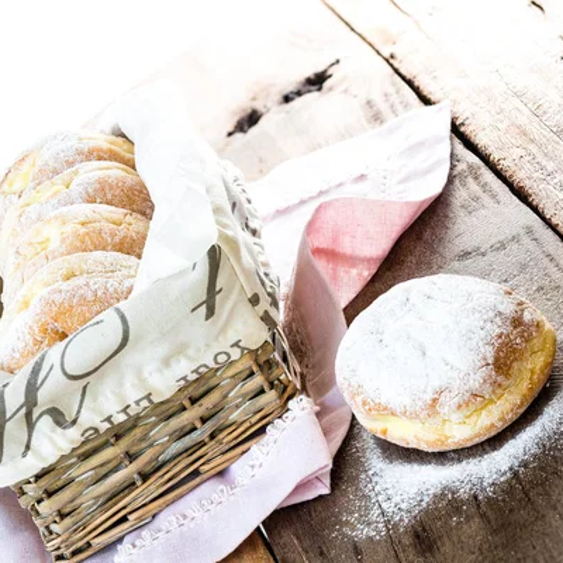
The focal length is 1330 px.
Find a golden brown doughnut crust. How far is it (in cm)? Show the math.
Pixel: (421, 363)
Endpoints: (339, 386), (553, 338)
Size in the image = sqrt((553 - 339)^2 + (386 - 338)^2) = 219 px
Real size ≈ 8.8 cm
Depth = focal length * real size / size in the image = 1330 * 8.8 / 219 = 53.4 cm
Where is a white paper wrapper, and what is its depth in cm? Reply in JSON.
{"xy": [100, 358], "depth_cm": 52.9}
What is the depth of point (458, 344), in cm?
53.0
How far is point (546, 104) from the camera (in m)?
0.659
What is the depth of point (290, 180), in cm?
72.9
